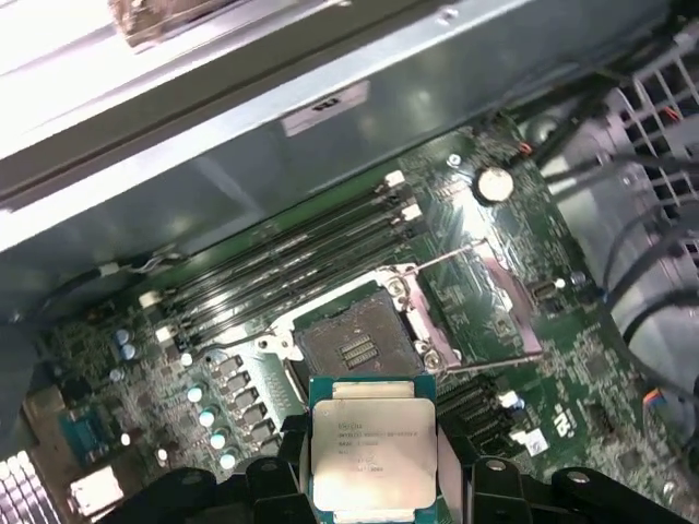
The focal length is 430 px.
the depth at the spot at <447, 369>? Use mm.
248
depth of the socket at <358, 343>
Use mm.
247
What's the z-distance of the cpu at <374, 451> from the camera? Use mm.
144
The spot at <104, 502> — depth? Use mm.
215
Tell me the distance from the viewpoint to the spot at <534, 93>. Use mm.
266
